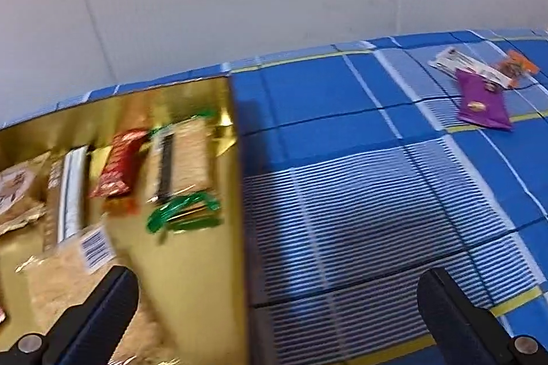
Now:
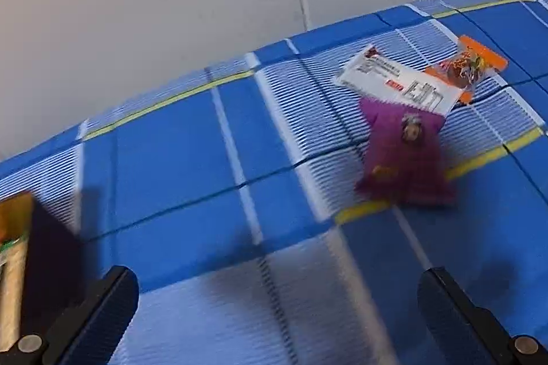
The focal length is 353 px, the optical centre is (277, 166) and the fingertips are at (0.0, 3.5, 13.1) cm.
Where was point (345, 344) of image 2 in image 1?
[466, 193]
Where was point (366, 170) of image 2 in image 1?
[462, 107]
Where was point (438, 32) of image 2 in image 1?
[492, 49]
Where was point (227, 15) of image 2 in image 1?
[346, 11]
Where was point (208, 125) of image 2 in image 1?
[344, 75]
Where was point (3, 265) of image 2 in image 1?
[167, 135]
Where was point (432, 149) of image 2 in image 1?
[501, 101]
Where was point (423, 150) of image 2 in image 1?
[496, 99]
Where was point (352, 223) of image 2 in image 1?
[457, 133]
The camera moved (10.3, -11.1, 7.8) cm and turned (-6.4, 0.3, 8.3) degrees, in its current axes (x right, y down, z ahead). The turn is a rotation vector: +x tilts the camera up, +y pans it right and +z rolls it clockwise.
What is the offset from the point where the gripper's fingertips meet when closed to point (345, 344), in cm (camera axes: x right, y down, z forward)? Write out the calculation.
Same point in image 1: (466, 193)
Lens distortion: too large to triangulate
Depth by eye ≈ 15.1 cm
Right of the camera ≈ 3.2 cm
Down from the camera ≈ 8.4 cm
Offset = (right, down, depth) - fingertips = (3.2, 8.4, 15.1) - (0.0, 3.5, 13.1) = (3.2, 4.9, 2.0) cm
Between the fingers? no
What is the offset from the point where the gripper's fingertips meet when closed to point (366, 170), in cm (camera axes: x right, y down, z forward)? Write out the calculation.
Same point in image 1: (462, 107)
Lens distortion: too large to triangulate
Depth by eye ≈ 19.2 cm
Right of the camera ≈ 5.0 cm
Down from the camera ≈ 0.2 cm
Offset = (right, down, depth) - fingertips = (5.0, 0.2, 19.2) - (0.0, 3.5, 13.1) = (5.0, -3.3, 6.1) cm
Between the fingers? no
